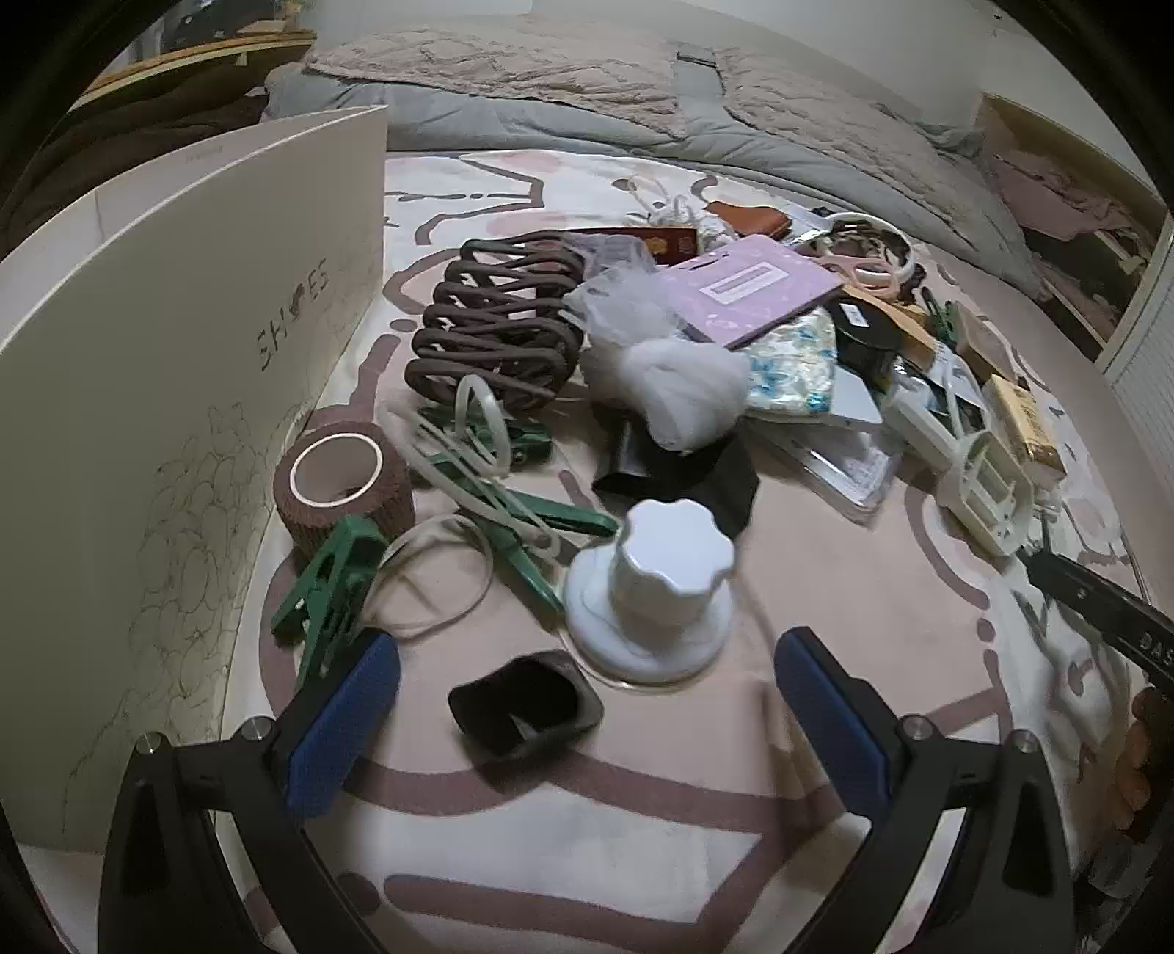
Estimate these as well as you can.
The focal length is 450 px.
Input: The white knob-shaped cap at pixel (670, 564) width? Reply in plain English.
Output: Looks like 2.7 cm.
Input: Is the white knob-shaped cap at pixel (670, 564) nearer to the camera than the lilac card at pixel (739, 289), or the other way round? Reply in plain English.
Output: Looks like the white knob-shaped cap.
